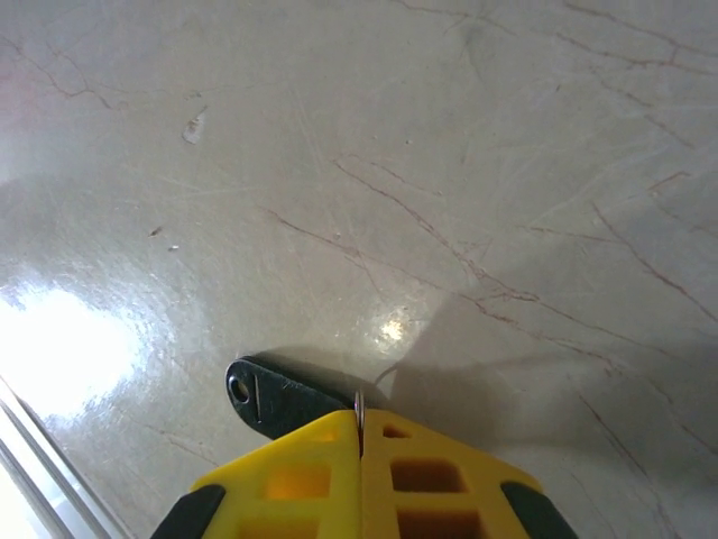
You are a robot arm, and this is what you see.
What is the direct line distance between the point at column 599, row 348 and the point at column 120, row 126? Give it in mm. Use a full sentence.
Measured in 3D, the distance from the point at column 599, row 348 to the point at column 120, row 126 is 136 mm.
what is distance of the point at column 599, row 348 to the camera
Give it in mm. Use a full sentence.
In camera coordinates, the point at column 599, row 348 has a depth of 75 mm.
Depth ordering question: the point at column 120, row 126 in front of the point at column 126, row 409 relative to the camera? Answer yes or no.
yes
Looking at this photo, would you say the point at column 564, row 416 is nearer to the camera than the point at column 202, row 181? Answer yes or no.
yes
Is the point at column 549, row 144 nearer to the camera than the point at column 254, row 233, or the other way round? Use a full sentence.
In the comparison between the point at column 254, row 233 and the point at column 549, row 144, the closer to the camera is the point at column 549, row 144.
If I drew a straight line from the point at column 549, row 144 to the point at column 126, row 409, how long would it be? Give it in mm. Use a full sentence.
In the real scene, the point at column 549, row 144 and the point at column 126, row 409 are separated by 162 mm, point to point.
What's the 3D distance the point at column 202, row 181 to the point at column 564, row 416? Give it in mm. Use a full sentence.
The straight-line distance between the point at column 202, row 181 and the point at column 564, row 416 is 100 mm.
